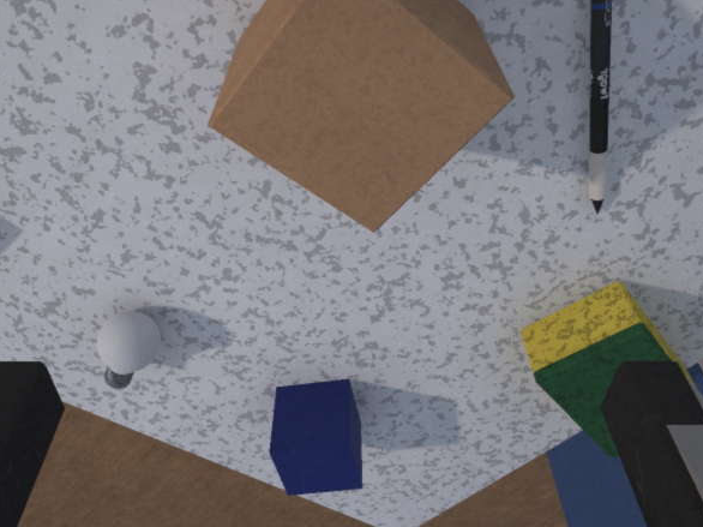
Input: tool tip to the sponge at (592, 353), distance please
I need it in cm. Round it.
Output: around 22 cm
Input: From the jaws, how far left or right is the cube at (317, 437) in cm? Round it.
Output: left: 1 cm
Input: Euclidean distance, fingertips → the pen in cm? Round it.
Output: around 19 cm
